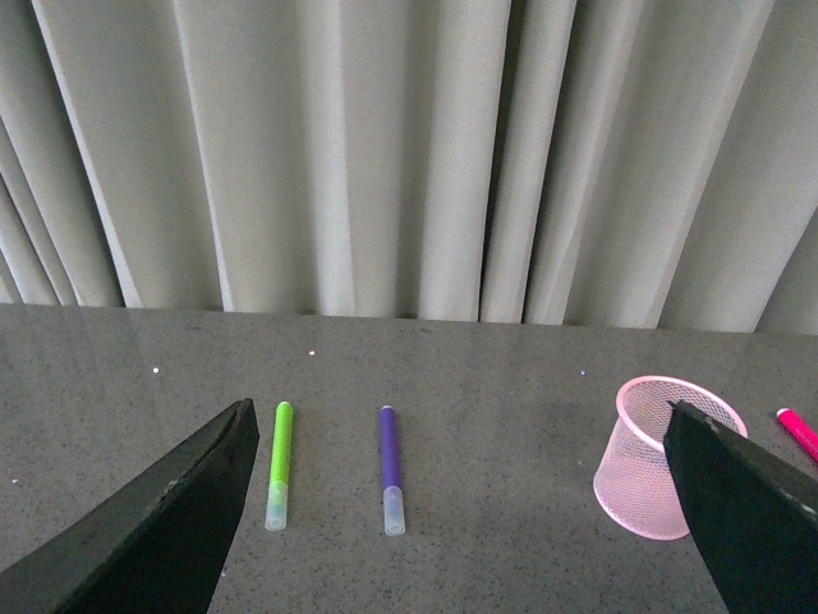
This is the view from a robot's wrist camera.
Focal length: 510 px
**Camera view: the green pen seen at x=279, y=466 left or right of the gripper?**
left

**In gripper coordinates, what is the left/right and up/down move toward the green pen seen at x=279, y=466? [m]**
left by 0.118 m / down by 0.257 m

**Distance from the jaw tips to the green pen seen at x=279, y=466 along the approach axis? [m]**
0.231 m

